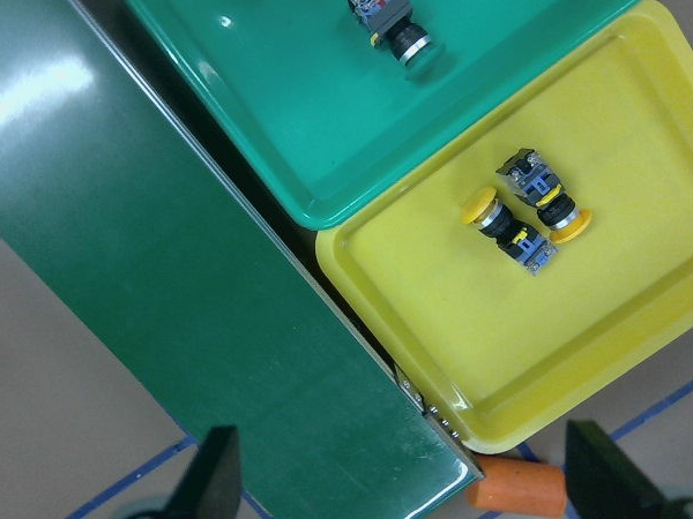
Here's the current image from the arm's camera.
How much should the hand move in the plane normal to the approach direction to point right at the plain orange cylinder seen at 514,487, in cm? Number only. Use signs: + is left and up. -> (-13, -19)
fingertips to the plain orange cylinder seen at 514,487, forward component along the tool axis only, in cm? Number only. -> 30
